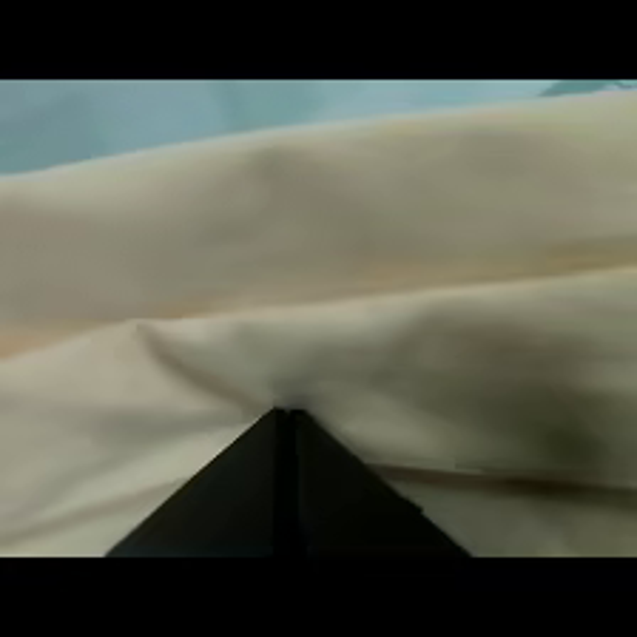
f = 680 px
Q1. So how far away from us is pixel x=95, y=100 in this picture, in m? Round it.
A1. 0.20m

Q2. Between pixel x=24, y=112 and pixel x=63, y=129, what's the distance, in m? Round it.
A2. 0.01m

Q3. Checking: how far is pixel x=24, y=112 from my camera right now, in m? Round it.
A3. 0.19m

Q4. Judge whether pixel x=63, y=129 lies more than 0.3m away from the camera.
A4. No

Q5. Estimate the distance from the camera to pixel x=52, y=98. Use m. Round it.
A5. 0.19m

